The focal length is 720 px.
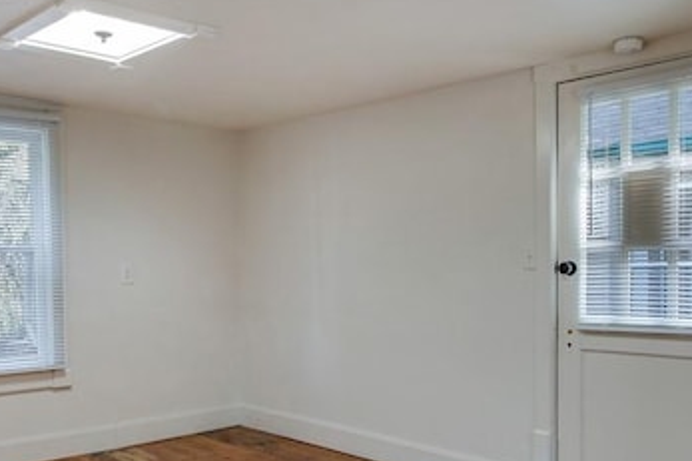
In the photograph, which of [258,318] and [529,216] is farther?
[258,318]

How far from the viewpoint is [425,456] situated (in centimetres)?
416

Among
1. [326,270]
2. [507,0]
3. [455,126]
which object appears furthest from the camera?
[326,270]

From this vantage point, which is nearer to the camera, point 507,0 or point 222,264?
point 507,0

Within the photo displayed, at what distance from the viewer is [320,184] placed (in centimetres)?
495

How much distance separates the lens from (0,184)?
4.39 metres

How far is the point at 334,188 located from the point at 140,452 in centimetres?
216

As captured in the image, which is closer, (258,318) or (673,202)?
(673,202)

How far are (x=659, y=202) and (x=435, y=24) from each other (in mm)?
1266

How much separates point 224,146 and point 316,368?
182 centimetres

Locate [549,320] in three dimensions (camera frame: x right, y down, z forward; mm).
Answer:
(1028, 459, 3642)

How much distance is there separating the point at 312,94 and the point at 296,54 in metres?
0.83

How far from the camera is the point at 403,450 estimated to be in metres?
4.29

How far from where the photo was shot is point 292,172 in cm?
517

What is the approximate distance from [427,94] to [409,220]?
73 cm

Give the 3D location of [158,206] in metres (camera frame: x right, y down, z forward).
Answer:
(-1.32, -0.16, 5.11)

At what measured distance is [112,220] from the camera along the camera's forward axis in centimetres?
487

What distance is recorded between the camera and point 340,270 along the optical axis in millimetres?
4789

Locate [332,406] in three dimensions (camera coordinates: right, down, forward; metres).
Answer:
(-0.10, 1.19, 4.79)

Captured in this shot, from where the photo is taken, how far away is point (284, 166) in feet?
17.2

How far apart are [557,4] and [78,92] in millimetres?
2799

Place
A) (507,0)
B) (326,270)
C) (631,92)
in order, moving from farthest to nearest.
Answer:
(326,270) > (631,92) > (507,0)

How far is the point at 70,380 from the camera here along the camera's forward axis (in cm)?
458
